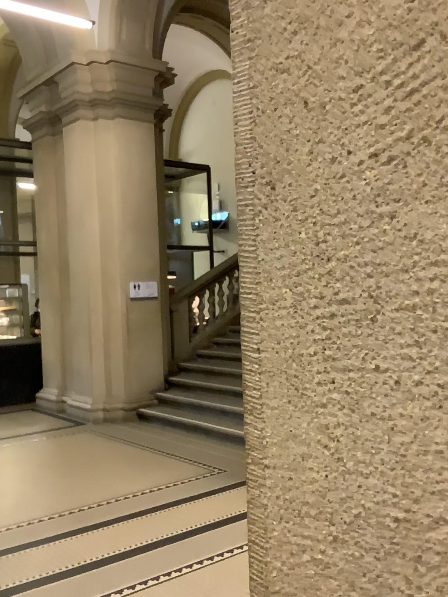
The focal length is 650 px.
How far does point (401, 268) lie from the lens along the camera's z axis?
33 centimetres

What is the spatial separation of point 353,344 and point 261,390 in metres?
0.09

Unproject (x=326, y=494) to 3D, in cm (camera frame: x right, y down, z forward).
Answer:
(6, 12, 38)

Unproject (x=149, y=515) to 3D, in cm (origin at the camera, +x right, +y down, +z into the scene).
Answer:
(-54, 157, 472)

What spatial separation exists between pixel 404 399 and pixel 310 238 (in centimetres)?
11

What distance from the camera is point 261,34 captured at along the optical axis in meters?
0.42

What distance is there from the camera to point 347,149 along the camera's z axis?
1.19 feet

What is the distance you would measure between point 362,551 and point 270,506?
73mm

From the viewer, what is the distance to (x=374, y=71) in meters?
0.34

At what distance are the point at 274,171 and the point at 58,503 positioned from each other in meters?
5.06

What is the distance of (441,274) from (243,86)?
0.20m

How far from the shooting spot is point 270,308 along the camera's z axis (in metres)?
0.42

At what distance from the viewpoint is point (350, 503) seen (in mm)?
370

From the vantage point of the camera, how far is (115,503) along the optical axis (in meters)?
4.99

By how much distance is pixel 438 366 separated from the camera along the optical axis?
0.32 m

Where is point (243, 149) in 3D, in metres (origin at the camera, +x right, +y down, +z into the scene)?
(0.01, -0.10, 0.46)

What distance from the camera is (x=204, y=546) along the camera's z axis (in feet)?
13.6
